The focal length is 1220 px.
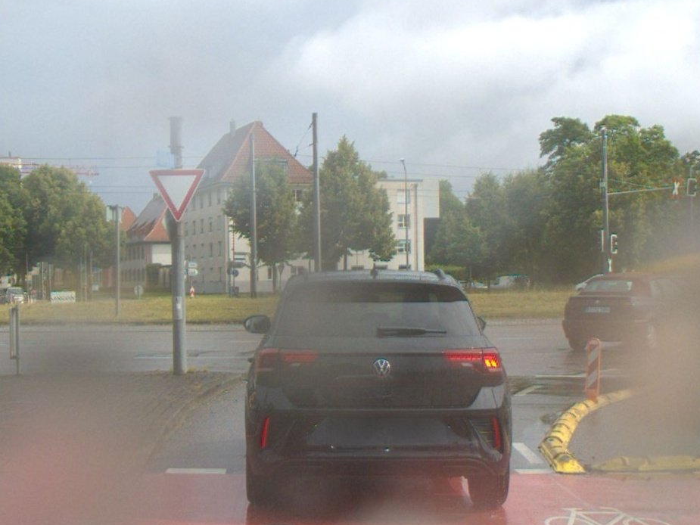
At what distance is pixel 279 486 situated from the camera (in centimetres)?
748

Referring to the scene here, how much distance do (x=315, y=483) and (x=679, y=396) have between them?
7902 mm

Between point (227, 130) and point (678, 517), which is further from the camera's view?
point (227, 130)

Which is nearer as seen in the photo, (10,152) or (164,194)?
(10,152)

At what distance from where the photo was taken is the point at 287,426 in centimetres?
756

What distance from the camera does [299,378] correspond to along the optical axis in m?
7.59

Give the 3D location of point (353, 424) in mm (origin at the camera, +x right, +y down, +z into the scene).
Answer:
(16, 959, 7561)

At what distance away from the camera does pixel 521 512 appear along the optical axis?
7716 millimetres

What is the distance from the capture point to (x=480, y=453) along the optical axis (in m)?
7.61

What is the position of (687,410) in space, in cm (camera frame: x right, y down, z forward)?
(383, 160, 1402)

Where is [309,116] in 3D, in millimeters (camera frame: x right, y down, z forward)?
(-597, -2075, 18175)

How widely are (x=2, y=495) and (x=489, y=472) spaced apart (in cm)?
343

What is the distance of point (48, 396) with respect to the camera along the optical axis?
14771 mm

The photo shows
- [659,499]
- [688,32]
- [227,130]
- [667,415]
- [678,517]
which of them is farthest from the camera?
[227,130]

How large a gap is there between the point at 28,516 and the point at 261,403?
1.72m

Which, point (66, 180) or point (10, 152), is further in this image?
point (66, 180)

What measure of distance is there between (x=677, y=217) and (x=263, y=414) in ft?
31.0

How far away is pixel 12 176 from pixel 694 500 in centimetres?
510

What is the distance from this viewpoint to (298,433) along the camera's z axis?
7574mm

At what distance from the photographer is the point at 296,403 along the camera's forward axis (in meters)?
7.59

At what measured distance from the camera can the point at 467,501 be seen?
7.54m

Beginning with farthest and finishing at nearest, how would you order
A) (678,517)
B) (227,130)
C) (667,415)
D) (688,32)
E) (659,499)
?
(227,130)
(667,415)
(688,32)
(659,499)
(678,517)

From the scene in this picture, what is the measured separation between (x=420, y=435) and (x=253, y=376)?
3.56 feet
